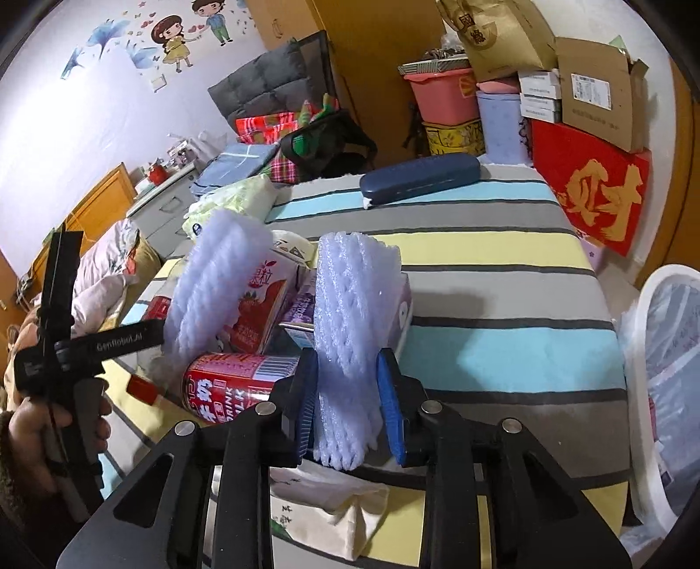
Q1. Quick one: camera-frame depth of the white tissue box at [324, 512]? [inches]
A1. 3.8 in

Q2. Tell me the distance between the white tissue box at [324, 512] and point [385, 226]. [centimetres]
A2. 23.9 cm

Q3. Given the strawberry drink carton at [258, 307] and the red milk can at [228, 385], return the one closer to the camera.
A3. the red milk can

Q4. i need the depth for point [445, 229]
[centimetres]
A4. 22.7 cm

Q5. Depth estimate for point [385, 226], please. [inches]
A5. 10.1 in

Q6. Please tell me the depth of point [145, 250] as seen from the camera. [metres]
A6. 0.956 m

